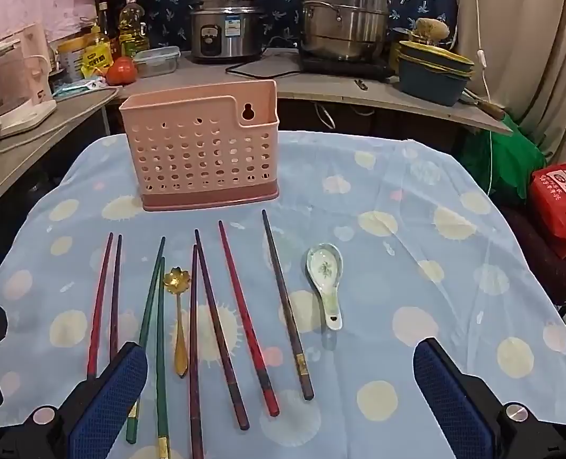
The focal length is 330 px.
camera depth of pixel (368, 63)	34.7 in.
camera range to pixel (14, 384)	8.1 in.
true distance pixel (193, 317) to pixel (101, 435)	9.0 in.
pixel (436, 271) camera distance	13.3 in.
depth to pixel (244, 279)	13.0 in.
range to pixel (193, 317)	11.4 in.
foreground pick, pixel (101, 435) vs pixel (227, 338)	Pixel (101, 435).
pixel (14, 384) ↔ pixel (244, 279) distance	10.4 in.
